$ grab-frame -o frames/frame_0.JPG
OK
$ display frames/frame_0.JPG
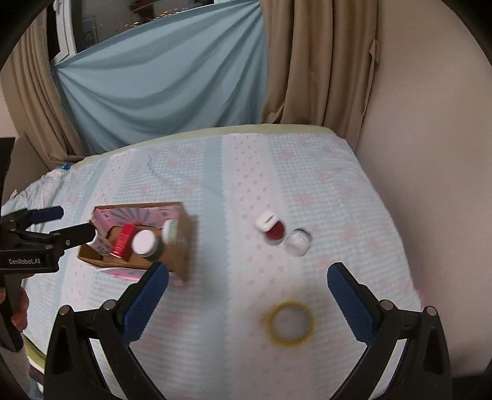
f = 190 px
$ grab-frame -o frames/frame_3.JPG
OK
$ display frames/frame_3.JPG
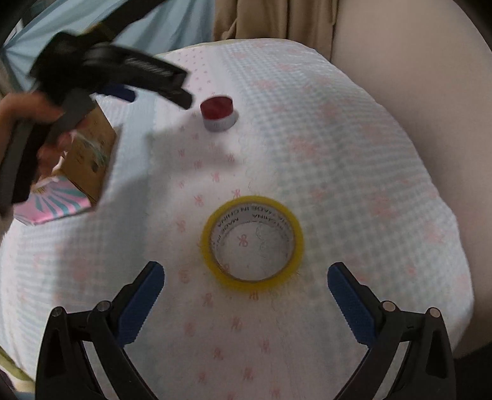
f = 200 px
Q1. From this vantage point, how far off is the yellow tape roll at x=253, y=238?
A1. 208 mm

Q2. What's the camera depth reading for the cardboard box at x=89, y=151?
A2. 233 mm

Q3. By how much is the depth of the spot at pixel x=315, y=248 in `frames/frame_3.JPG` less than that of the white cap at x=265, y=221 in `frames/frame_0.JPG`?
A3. 241 mm

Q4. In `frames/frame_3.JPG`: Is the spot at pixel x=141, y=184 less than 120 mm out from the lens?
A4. no

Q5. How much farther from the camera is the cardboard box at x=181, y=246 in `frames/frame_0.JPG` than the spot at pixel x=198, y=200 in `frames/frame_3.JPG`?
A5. 169 mm

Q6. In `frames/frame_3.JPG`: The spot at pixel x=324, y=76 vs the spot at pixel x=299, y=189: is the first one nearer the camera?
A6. no

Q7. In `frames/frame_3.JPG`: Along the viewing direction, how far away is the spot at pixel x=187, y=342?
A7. 152 mm

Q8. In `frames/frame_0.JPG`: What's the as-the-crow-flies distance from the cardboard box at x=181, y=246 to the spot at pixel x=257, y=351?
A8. 288 mm

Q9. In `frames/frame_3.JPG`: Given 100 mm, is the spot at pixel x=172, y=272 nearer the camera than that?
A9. no

